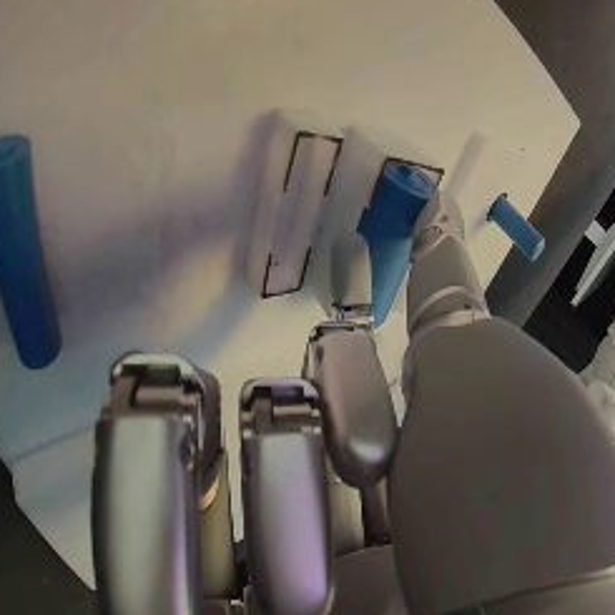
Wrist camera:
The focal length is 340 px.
(1) Locate a peg with one point.
Solution: column 390, row 229
(2) how far the point at column 365, row 96 from the point at column 229, row 257
Tell me briefly.
Solution: Just about 6.7 cm.
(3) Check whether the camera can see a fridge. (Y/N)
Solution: N
